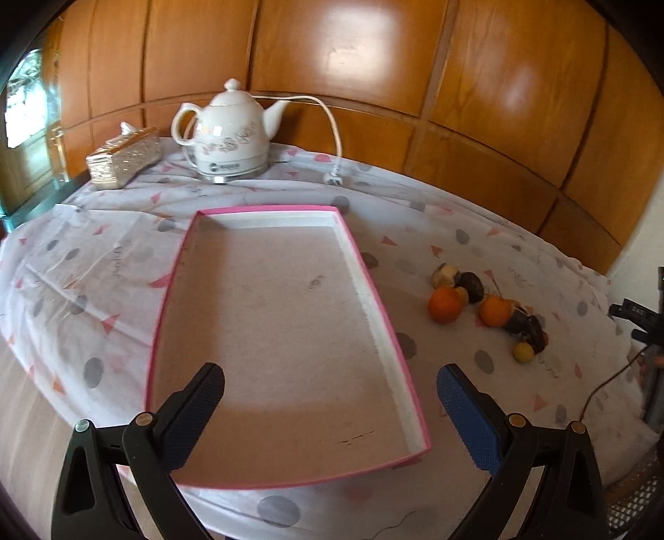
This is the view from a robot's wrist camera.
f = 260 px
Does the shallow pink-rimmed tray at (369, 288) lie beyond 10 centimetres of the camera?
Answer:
yes
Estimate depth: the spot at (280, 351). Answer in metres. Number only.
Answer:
0.206
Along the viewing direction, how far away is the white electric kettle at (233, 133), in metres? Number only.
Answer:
0.355
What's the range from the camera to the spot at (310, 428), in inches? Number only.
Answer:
6.5
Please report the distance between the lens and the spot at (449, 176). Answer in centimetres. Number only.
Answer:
47.2
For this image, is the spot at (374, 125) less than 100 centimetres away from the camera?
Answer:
yes
